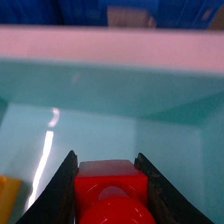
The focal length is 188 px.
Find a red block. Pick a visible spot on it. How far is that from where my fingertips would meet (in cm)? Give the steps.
Where the fingertips would meet: at (103, 159), depth ≈ 10.1 cm
Red block: at (110, 185), depth ≈ 7.6 cm
Ahead = object depth - fingertip depth = 7.6 - 10.1 = -2.5 cm
Right of the fingertips ≈ 0.1 cm
Down from the fingertips ≈ 0.5 cm
Straight-line distance = √(ahead² + right² + down²) = √((-2.5)² + 0.1² + 0.5²) = 2.6 cm
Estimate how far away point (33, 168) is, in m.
0.248
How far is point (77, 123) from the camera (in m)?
0.266
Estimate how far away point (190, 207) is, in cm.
6.1
